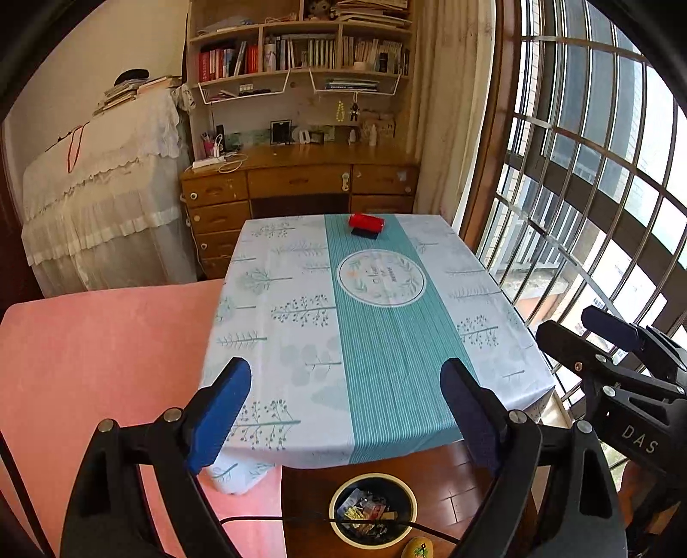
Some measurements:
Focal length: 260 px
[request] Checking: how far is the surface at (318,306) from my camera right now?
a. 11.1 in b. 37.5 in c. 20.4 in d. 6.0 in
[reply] c
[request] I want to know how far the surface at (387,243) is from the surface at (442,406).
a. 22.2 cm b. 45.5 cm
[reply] b
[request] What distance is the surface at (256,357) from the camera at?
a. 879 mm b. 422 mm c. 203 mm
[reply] b
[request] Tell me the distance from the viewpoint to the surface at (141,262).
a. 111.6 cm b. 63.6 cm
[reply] a
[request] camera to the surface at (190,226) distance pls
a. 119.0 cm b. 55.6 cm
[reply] a
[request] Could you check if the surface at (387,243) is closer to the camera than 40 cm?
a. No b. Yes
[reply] a
